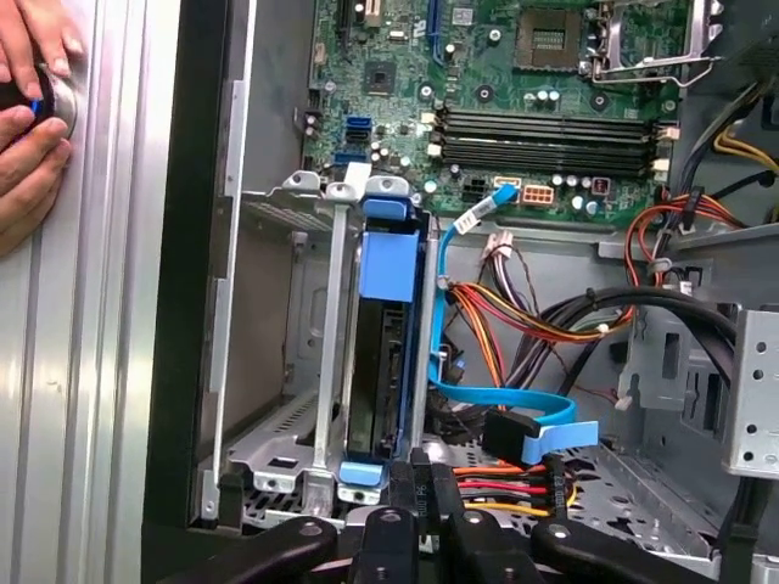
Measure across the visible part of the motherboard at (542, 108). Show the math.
Actual size ≈ 24.3 cm
Opposite edges: (309, 98), (675, 115)
Size in the image = sqrt((675 - 309)^2 + (115 - 98)^2) = 366 px
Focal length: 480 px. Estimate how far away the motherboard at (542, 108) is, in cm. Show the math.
Depth = focal length * actual size / size in the image = 480 * 24.3 / 366 = 31.9 cm
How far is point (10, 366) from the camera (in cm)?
38.4
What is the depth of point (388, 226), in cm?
19.5
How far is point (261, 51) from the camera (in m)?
0.26
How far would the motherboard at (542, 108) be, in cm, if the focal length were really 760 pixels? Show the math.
Depth = focal length * actual size / size in the image = 760 * 24.3 / 366 = 50.5 cm
